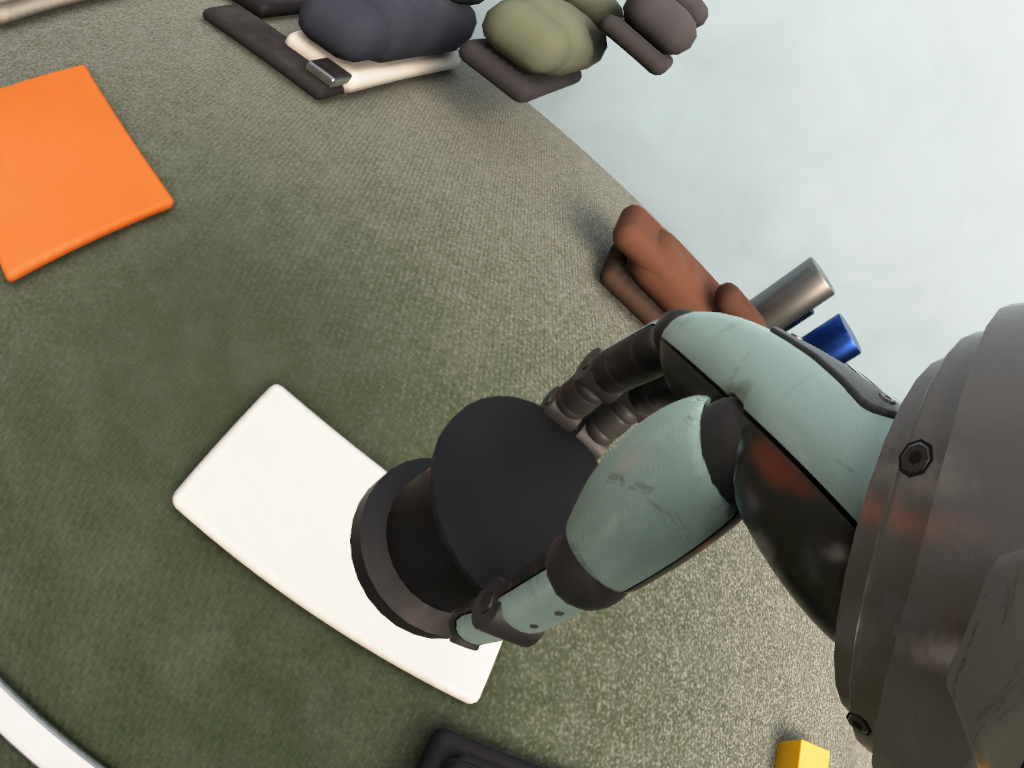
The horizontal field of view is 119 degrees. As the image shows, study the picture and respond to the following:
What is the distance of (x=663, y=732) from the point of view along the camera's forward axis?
41.4cm

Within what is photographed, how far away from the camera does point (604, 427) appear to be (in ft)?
0.538

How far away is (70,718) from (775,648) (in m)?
0.818

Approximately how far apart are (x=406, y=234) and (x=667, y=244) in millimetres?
405

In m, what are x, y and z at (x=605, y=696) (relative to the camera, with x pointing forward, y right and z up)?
(0.401, 0.090, -0.299)

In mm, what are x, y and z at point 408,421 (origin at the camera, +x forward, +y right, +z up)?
(432, -92, -33)

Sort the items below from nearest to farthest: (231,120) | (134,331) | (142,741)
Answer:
(142,741), (134,331), (231,120)

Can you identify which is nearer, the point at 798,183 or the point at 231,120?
the point at 231,120

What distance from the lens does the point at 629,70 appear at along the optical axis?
1.234m

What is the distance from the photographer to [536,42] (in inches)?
22.14

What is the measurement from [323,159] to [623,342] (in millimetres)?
542

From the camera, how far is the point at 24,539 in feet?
0.639

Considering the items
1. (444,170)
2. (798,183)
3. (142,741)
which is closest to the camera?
(142,741)

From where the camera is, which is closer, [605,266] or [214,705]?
[214,705]

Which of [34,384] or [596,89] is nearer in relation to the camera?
[34,384]

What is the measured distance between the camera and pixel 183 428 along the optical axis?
1.002 ft

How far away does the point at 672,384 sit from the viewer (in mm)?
99

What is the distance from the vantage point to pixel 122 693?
194 mm

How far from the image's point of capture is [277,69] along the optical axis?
553 mm

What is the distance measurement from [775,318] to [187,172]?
0.995 metres

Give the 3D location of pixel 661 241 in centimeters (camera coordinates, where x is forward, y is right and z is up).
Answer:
(72.0, 23.2, 22.1)

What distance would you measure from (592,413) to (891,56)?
159.6cm

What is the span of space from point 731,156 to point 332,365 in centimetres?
138.6
